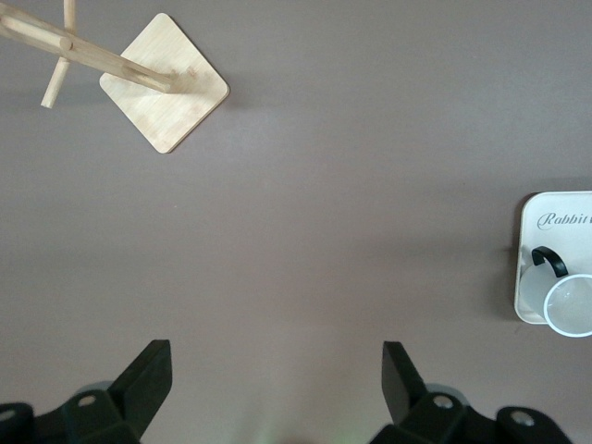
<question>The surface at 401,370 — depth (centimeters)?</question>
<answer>12.4 cm.</answer>
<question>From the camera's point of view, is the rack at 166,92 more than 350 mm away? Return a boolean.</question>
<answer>True</answer>
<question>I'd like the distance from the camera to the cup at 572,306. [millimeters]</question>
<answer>564 mm.</answer>
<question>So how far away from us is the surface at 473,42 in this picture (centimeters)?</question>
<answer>52.8 cm.</answer>
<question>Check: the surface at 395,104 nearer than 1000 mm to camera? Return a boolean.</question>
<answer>True</answer>
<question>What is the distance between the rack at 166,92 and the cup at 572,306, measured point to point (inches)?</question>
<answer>28.5 in.</answer>
